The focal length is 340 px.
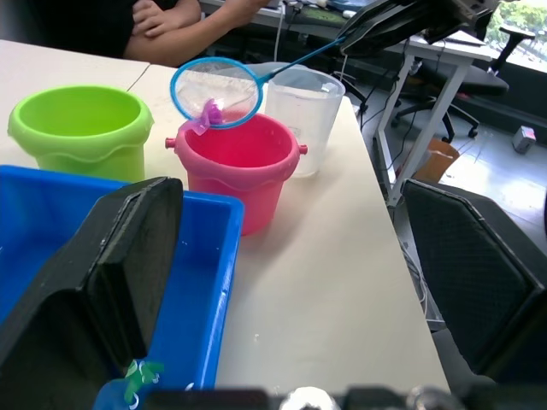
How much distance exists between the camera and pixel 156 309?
7.7 cm

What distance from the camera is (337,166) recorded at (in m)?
0.466

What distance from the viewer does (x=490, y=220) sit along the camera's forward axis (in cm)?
6.7

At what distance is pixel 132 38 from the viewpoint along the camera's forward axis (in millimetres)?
911

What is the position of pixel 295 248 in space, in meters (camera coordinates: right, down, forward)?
(0.023, 0.045, 0.333)

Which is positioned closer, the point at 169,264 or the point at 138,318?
the point at 138,318

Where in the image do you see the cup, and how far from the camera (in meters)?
(304, 102), 0.362 meters

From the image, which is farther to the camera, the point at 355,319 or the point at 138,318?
the point at 355,319

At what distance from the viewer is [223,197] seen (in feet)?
0.837

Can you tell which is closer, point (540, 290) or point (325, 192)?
point (540, 290)

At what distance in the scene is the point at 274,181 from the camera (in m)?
0.289

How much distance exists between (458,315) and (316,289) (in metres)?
0.232

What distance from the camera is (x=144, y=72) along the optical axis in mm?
623

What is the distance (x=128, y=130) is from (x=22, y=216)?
0.362 feet

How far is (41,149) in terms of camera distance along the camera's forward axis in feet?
0.855

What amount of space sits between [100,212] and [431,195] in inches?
3.02

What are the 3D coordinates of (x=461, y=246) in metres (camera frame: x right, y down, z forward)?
(0.041, 0.009, 0.071)

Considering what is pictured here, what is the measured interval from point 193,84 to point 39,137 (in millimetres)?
130
